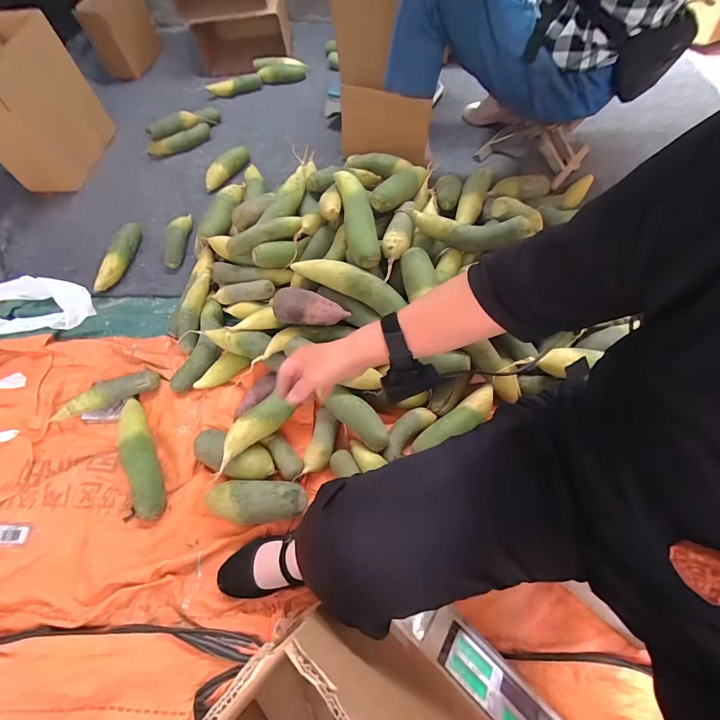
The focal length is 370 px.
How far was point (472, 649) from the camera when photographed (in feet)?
1.858

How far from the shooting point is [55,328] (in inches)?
37.62

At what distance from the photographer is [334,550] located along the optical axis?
0.307m

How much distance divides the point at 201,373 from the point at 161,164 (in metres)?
0.942

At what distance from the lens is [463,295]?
38.3cm

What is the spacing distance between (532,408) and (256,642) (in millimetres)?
573

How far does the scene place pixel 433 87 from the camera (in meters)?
1.041

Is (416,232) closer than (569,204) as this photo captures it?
Yes

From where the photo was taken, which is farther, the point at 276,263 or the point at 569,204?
the point at 569,204

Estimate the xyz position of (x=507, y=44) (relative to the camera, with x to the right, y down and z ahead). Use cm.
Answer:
(31.1, -66.9, 77.8)

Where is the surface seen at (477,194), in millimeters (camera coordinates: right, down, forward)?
(276, -389, 868)

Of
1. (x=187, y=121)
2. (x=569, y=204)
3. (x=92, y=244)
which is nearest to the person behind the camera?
(x=569, y=204)

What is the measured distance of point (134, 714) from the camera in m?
0.587

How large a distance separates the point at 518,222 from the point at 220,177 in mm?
1008

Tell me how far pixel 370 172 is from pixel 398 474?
95.3 cm

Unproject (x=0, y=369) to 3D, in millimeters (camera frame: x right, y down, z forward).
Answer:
(-919, 23, 945)

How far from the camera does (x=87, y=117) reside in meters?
1.319

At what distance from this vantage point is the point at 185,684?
0.594m

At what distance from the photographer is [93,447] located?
0.823 m

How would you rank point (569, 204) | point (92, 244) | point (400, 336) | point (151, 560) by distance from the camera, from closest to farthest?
point (400, 336)
point (151, 560)
point (569, 204)
point (92, 244)

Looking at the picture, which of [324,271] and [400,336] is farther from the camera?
[324,271]

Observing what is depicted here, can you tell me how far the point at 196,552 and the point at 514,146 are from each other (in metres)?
1.349

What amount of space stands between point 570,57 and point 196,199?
3.586ft
